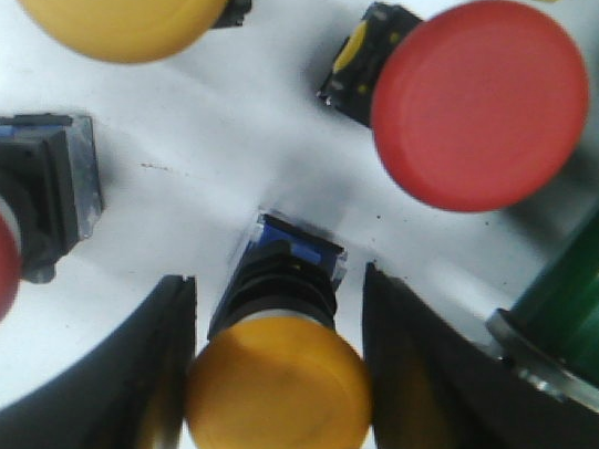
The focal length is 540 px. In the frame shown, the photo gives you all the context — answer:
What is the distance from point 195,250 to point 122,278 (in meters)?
0.027

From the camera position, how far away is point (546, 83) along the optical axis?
0.312 feet

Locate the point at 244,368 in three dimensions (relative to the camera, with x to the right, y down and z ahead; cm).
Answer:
(-1.1, 2.8, 10.9)

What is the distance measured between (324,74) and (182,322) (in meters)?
0.091

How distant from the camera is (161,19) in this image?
8.6 cm

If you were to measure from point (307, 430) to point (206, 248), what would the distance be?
85 mm

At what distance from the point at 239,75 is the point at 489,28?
0.089 m

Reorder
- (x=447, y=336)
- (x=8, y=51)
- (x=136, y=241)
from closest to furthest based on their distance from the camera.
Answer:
(x=447, y=336) → (x=8, y=51) → (x=136, y=241)

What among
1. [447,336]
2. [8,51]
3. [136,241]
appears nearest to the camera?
[447,336]

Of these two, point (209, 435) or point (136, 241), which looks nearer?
point (209, 435)

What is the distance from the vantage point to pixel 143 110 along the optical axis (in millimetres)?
165

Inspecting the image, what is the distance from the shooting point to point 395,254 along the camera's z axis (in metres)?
0.188

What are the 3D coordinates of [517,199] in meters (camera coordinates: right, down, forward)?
(0.041, -0.005, 0.105)

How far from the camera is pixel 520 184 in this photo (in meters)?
0.103

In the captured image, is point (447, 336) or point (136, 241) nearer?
point (447, 336)

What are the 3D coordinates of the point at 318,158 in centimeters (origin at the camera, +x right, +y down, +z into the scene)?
(0.6, -2.1, 17.4)

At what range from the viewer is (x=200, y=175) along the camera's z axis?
173 millimetres

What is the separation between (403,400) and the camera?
3.98 inches

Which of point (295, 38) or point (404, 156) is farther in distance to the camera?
point (295, 38)

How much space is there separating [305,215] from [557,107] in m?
0.096

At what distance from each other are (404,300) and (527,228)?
9.5cm

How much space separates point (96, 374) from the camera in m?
0.079

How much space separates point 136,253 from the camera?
7.11 inches
